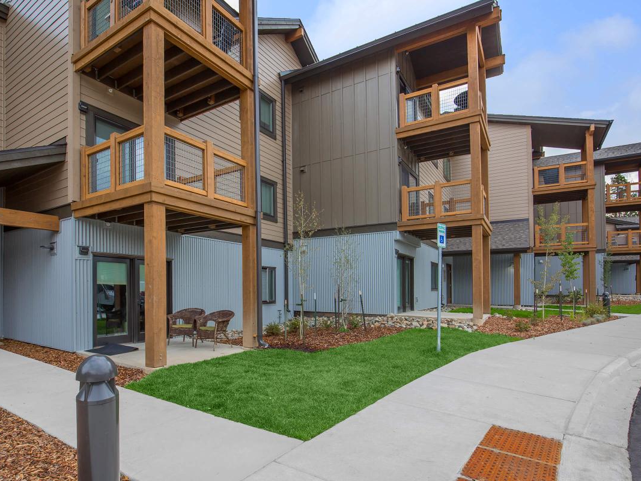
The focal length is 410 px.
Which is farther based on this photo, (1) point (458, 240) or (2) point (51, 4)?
(1) point (458, 240)

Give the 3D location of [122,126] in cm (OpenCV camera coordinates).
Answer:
(-472, -271, 972)

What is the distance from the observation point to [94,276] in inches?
342

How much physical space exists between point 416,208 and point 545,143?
14872 mm

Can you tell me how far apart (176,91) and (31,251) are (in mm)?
5025

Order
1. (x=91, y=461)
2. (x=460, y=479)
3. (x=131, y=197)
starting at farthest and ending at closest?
1. (x=131, y=197)
2. (x=460, y=479)
3. (x=91, y=461)

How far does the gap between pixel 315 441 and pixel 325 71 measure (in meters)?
14.1

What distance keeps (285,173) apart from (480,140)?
6.66 m

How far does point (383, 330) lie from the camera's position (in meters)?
11.9

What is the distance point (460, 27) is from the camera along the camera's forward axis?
43.0ft

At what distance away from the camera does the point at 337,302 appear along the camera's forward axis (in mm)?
12252

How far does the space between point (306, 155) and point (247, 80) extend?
259 inches

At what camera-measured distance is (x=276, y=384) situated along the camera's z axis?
5961 mm

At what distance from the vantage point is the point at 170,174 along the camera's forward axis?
30.6 feet

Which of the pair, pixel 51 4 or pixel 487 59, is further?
pixel 487 59

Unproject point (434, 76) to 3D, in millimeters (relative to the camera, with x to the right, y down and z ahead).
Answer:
(4638, -6709, 17164)

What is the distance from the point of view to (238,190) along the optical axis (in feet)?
34.6

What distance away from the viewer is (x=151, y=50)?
7.08m

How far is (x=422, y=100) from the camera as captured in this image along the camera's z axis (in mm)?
16373

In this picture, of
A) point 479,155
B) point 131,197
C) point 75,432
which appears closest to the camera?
point 75,432

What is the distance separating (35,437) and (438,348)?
683 centimetres

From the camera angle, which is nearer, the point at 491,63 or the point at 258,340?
the point at 258,340

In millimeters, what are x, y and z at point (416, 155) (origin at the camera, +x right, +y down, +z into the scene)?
(3763, -3361, 16538)
